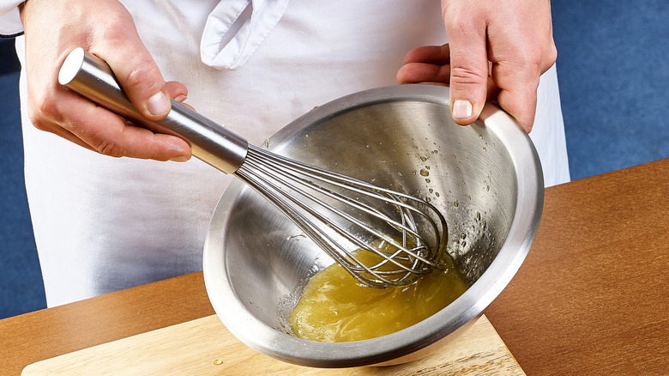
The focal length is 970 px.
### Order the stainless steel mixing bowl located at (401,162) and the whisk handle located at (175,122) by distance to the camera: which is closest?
whisk handle

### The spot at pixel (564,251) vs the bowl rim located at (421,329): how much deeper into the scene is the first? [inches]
5.7

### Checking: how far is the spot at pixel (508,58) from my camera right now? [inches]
24.3

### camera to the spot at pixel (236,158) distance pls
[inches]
23.0

